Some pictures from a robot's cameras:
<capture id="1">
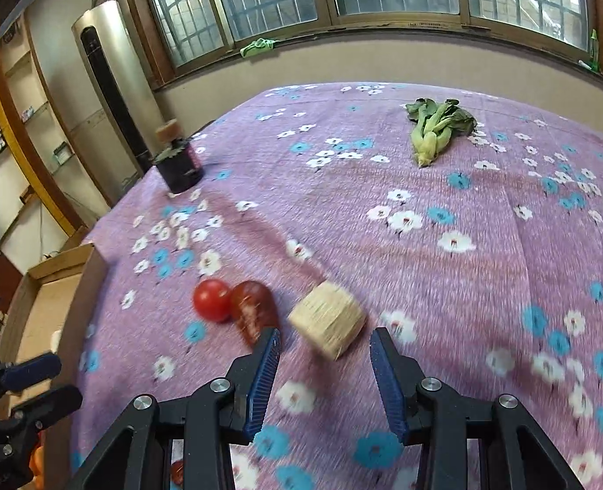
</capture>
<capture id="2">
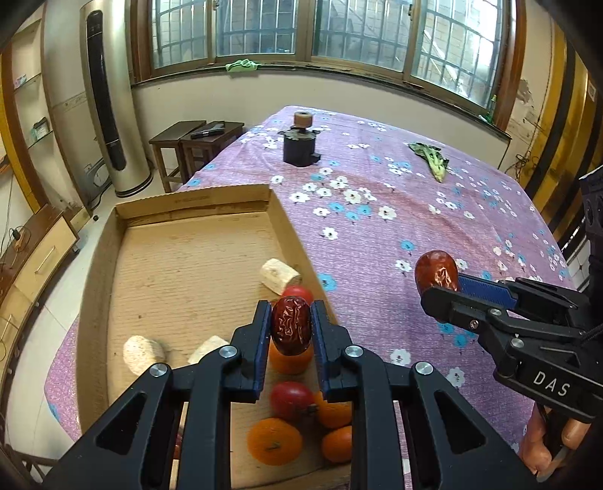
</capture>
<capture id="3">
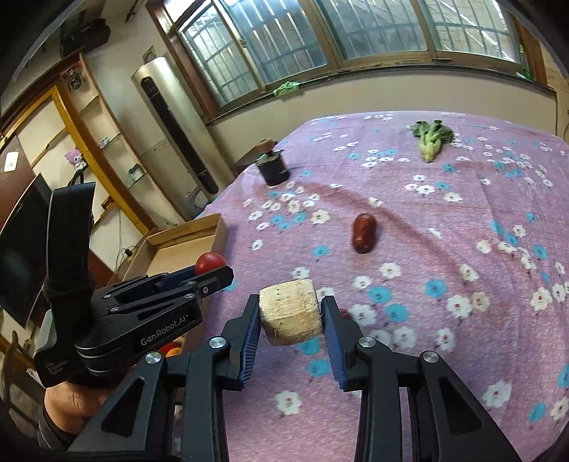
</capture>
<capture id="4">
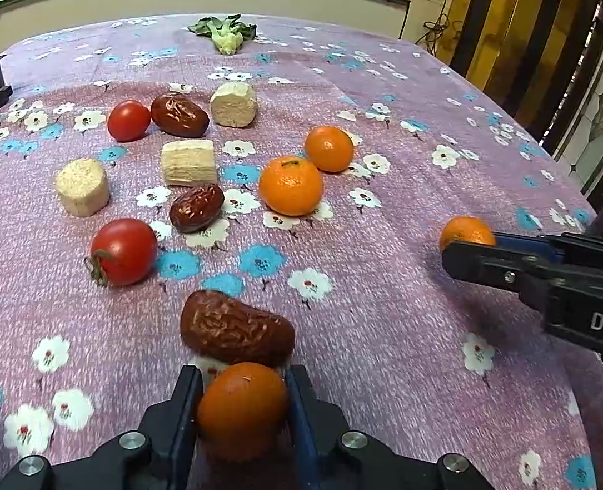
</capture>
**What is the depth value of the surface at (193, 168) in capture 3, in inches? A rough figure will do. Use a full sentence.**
The surface at (193, 168) in capture 3 sits 70 inches from the camera.

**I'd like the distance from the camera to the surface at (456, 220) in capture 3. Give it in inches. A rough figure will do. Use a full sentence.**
The surface at (456, 220) in capture 3 appears at a camera distance of 8 inches.

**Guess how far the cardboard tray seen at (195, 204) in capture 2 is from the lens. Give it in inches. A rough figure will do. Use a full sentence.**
The distance from the camera to the cardboard tray seen at (195, 204) in capture 2 is 10 inches.

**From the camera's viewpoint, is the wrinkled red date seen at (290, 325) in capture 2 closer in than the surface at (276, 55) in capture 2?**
Yes

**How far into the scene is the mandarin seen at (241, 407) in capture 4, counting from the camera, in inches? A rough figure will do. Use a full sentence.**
Looking through the camera, the mandarin seen at (241, 407) in capture 4 is about 3 inches away.

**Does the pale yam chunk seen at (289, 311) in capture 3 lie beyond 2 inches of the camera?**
Yes

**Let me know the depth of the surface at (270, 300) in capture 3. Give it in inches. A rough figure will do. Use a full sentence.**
Along the camera's viewing axis, the surface at (270, 300) in capture 3 is 4 inches out.

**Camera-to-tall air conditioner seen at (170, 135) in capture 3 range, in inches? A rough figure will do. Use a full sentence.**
In camera coordinates, the tall air conditioner seen at (170, 135) in capture 3 has a depth of 61 inches.

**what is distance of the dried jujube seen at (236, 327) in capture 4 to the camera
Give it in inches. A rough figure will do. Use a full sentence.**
Along the camera's viewing axis, the dried jujube seen at (236, 327) in capture 4 is 5 inches out.

